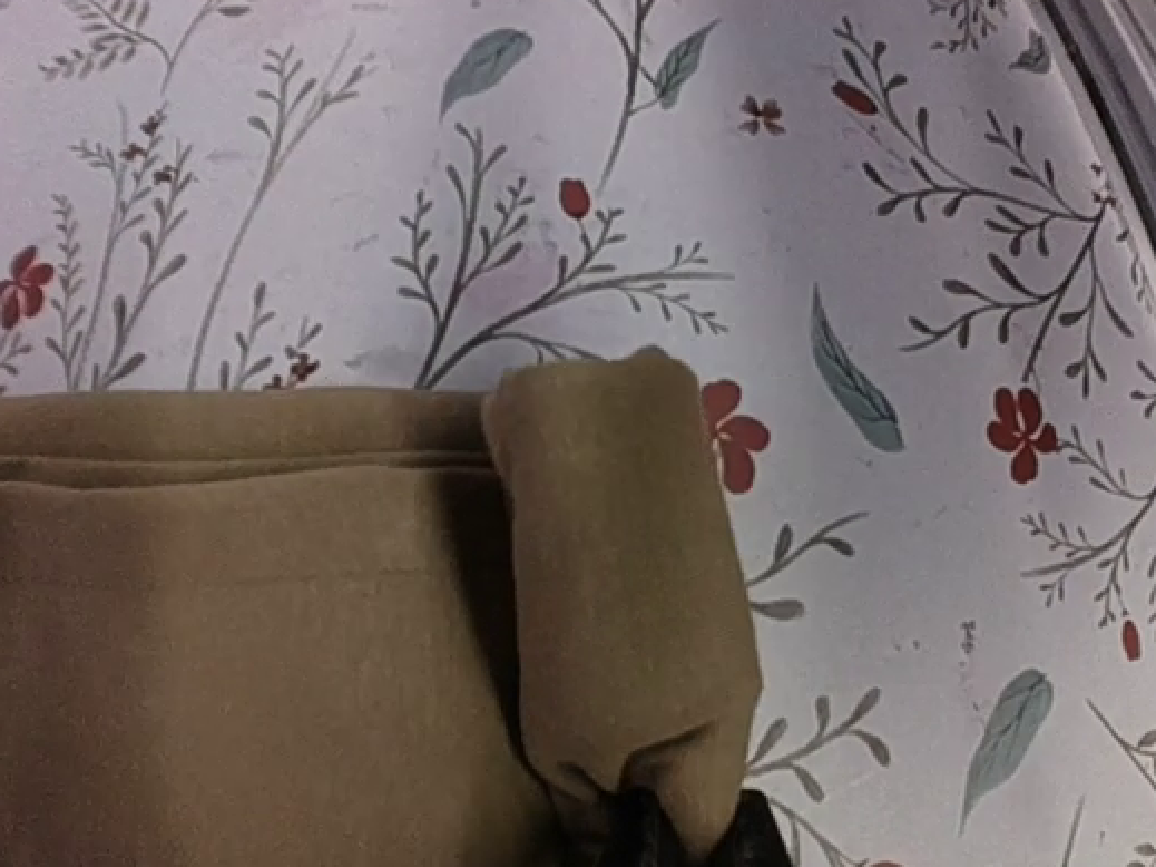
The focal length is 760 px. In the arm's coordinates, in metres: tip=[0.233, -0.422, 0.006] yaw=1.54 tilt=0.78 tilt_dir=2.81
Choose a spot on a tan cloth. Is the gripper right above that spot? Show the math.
Tan cloth: at (266, 714)
Spot straight below the gripper: (696, 820)
Error right in the image ≈ -0.056 m
Error up in the image ≈ 0.013 m
Image right, in the arm's axes = (cos(yaw), sin(yaw)) = (cos(1.54), sin(1.54)) = (0.031, 1.000)
Image up, in the arm's axes = (-sin(yaw), cos(yaw)) = (-1.000, 0.031)
Move = error right × image right + error up × image up = -0.056 × (0.031, 1.000) + 0.013 × (-1.000, 0.031) = (-0.015, -0.056) m
New position = tip + move = (0.233, -0.422) + (-0.015, -0.056) = (0.218, -0.478) m
Length of the move = √((-0.015)² + (-0.056)²) = 0.058 m
Lined up (within 0.02 m)? 0.058 ≥ 0.02, so no
